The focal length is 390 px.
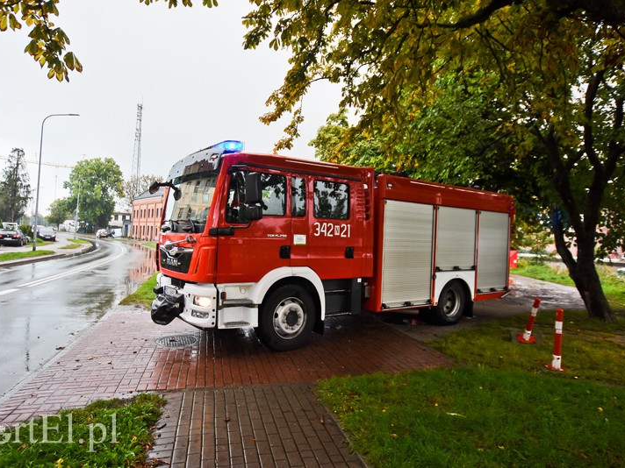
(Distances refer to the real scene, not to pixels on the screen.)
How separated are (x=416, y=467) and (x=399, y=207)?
4683mm

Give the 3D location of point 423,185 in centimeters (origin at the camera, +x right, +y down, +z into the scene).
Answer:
(206, -91, 733)

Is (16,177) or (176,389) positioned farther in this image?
(16,177)

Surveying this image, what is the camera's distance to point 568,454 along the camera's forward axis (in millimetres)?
3202

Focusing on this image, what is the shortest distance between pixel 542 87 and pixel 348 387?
249 inches

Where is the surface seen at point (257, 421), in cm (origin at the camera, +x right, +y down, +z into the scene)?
(-51, 174, 360)

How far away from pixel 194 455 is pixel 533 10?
6640 mm

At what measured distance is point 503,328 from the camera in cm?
808

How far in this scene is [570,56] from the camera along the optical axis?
16.9 feet

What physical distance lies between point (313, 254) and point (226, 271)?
141 cm

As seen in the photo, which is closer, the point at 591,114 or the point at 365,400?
the point at 365,400

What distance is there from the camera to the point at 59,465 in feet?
8.69

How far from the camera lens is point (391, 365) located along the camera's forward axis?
5438 millimetres

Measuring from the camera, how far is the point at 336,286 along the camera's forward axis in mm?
6368

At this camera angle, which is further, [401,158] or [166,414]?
[401,158]

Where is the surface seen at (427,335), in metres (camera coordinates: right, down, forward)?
(2.12, 1.87, 7.25)

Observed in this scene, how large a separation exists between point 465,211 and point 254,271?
5.01 m

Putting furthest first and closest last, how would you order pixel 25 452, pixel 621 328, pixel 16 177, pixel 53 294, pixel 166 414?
pixel 16 177
pixel 53 294
pixel 621 328
pixel 166 414
pixel 25 452

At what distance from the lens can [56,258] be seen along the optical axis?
73.5 ft

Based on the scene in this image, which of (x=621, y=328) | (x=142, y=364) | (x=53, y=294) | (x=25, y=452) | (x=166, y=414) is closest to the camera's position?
(x=25, y=452)

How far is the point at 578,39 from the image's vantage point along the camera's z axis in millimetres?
8204

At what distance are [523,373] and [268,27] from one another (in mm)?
6281

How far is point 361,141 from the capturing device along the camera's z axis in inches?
562
